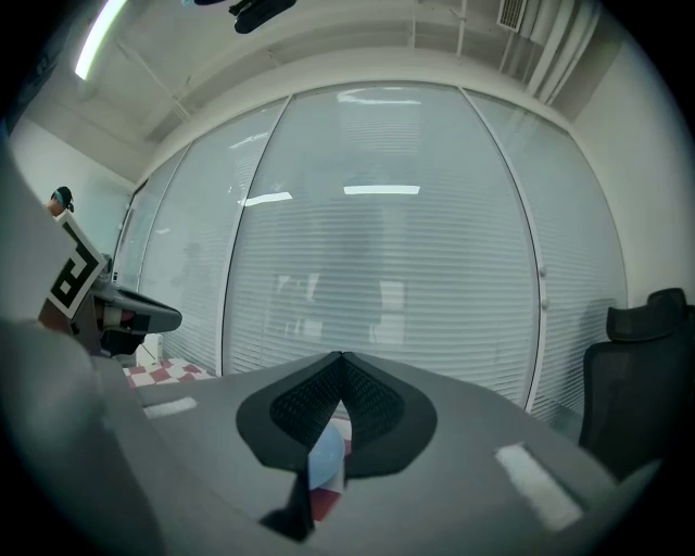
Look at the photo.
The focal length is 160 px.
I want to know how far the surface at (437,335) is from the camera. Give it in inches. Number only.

15.3

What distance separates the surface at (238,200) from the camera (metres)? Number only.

0.586

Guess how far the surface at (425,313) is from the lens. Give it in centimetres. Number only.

40.3

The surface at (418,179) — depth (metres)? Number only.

0.466

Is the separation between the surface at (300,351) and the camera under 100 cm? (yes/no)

yes

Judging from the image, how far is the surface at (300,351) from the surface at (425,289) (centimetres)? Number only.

39.1

